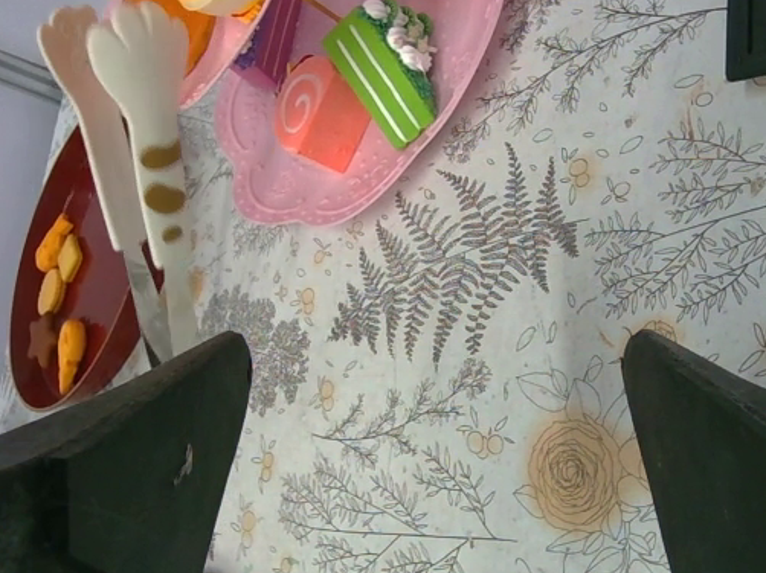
Current distance from fingertips to the pastry at 382,51? A rough figure will do. Tell me briefly.
222 millimeters away.
